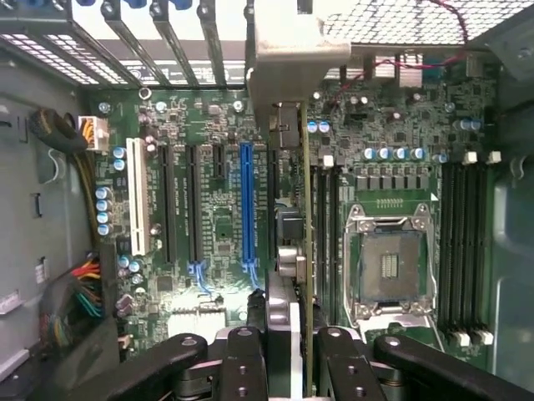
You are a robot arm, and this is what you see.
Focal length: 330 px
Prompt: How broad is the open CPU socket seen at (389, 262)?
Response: I'd say 3.0 inches.

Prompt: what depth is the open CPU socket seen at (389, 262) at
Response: Its depth is about 10.6 inches.

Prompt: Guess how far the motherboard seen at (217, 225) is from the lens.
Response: About 10.1 inches from the camera.

